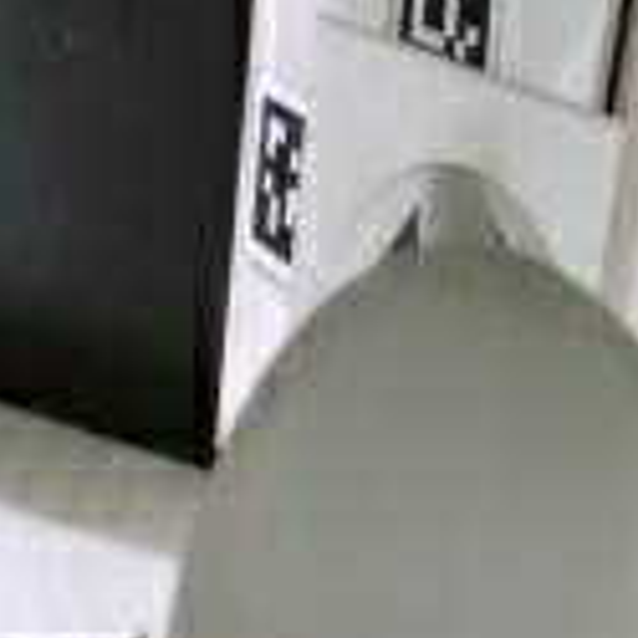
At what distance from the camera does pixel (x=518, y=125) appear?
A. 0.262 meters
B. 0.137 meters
B. 0.137 meters
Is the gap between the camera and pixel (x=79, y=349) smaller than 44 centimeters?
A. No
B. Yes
B. Yes
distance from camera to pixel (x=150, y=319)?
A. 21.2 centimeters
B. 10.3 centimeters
A. 21.2 centimeters
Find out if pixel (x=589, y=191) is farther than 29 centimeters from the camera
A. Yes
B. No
B. No
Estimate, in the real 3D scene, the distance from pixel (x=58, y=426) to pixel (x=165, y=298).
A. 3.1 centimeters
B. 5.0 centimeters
A. 3.1 centimeters
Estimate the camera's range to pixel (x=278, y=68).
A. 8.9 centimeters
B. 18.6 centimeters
B. 18.6 centimeters
